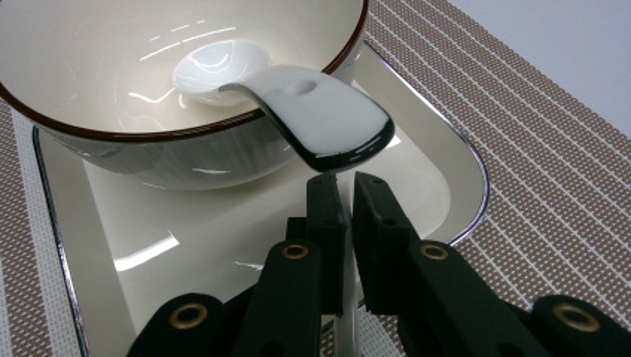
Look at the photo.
distance camera to the white spoon at (298, 104):
6.2 cm.
more distant of the tray at (63, 246) / the spot at pixel (164, 81):
The spot at pixel (164, 81).
farther item, the spot at pixel (610, 20) vs the spot at pixel (58, 162):
The spot at pixel (610, 20).
